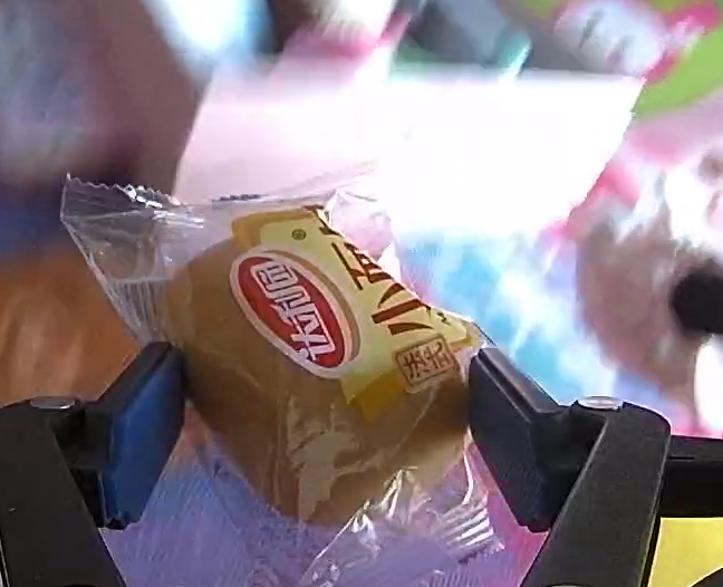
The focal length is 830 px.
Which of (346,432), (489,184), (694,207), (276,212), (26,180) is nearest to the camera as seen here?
(346,432)

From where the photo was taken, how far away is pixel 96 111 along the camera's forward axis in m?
0.263

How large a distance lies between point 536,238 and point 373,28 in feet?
0.367

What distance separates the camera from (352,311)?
142mm

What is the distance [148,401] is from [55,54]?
0.201 metres

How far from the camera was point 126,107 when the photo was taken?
27.0 cm

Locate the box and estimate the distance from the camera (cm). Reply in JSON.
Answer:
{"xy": [376, 107], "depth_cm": 25.7}

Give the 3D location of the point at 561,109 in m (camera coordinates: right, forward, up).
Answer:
(0.077, 0.307, 0.068)

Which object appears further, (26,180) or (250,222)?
(26,180)

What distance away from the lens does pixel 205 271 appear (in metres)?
0.148

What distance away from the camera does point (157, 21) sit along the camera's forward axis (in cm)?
24.8

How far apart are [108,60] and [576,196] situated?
0.205 meters

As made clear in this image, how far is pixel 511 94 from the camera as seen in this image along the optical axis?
28.6 cm

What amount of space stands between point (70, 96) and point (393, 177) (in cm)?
11.3

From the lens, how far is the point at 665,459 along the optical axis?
3.69 inches

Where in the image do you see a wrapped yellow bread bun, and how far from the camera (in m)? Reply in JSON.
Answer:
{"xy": [319, 376], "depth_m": 0.135}

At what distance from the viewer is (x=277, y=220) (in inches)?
6.09

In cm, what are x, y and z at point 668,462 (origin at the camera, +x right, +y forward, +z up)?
(3.7, 9.5, -2.1)

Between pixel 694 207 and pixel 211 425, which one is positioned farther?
pixel 694 207
